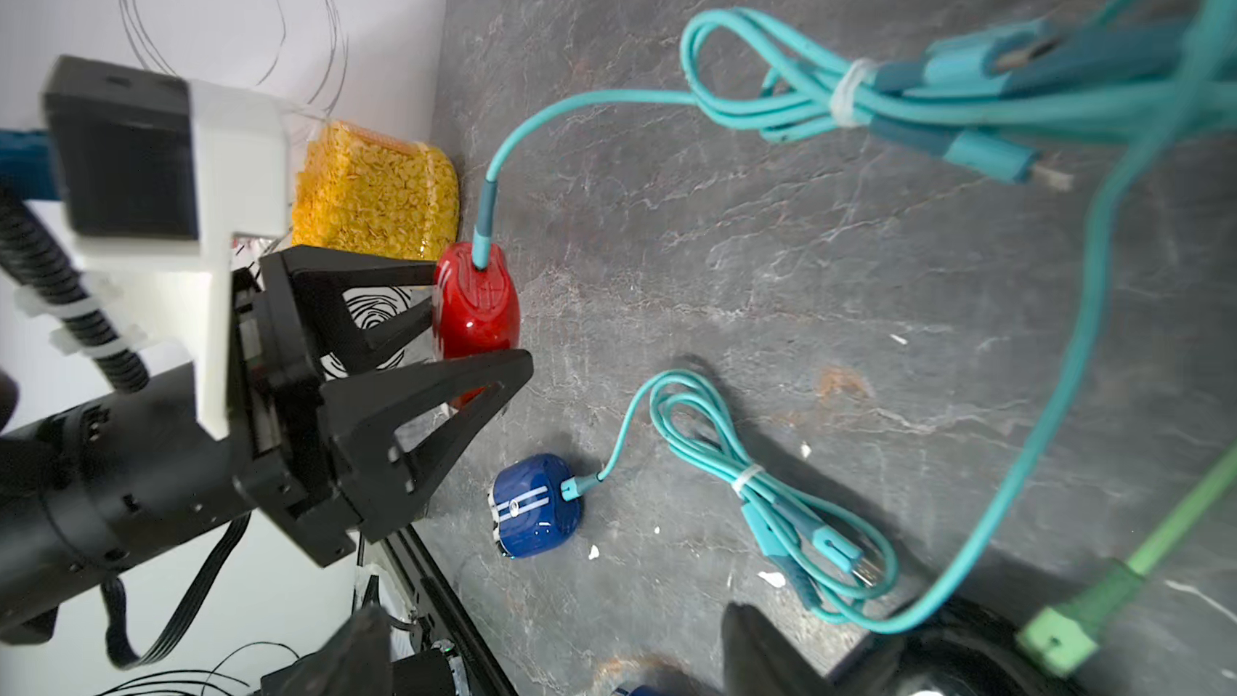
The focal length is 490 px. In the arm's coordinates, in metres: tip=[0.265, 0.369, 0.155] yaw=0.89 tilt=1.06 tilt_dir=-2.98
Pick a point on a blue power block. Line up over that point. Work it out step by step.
Blue power block: at (534, 518)
Where the gripper would land: (850, 545)
Gap right in the picture ≈ -0.178 m
Gap up in the picture ≈ -0.013 m (measured in the arm's xy plane; from this camera angle, the point appears above the landing spot)
Picture right, in the arm's axes = (cos(yaw), sin(yaw)) = (cos(0.89), sin(0.89)) = (0.629, 0.777)
Picture up, in the arm's axes = (-sin(yaw), cos(yaw)) = (-0.777, 0.629)
Move = gap right * picture right + gap up * picture up = -0.178 * (0.629, 0.777) + (-0.013) * (-0.777, 0.629) = (-0.102, -0.146) m
New position = tip + move = (0.265, 0.369) + (-0.102, -0.146) = (0.163, 0.223) m
Distance to move = sqrt((-0.102)^2 + (-0.146)^2) = 0.178 m
Lined up to begin with (within 0.02 m)? 0.178 >= 0.02, so no
